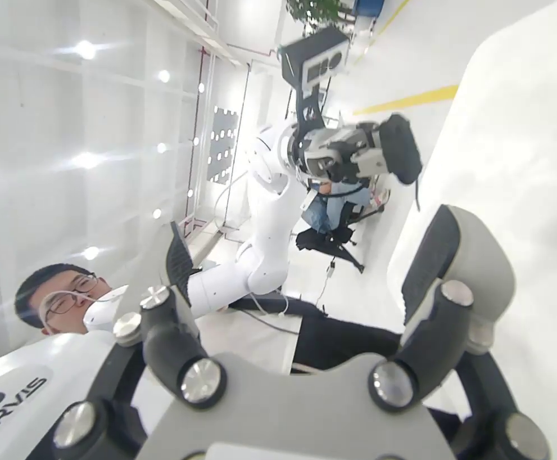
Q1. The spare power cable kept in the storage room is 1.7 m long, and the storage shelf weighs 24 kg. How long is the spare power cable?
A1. The spare power cable is 1.7 m long.

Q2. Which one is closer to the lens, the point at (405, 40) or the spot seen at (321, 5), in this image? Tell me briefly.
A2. The closer one is the point at (405, 40).

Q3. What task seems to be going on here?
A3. No clear task can be made out, as the gripper is open and holds nothing while another robot arm is positioned nearby.

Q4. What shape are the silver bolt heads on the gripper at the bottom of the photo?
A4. The silver bolt heads are round.

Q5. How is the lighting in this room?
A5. The room is brightly lit by ceiling lights, with some pale areas looking washed out.

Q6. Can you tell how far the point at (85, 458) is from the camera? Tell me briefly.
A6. Maybe 0.2 feet.

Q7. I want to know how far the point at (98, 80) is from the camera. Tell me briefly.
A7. It's 14.6 feet away.

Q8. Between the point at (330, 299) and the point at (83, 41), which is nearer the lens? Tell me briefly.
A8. Pretty sure it's the point at (330, 299).

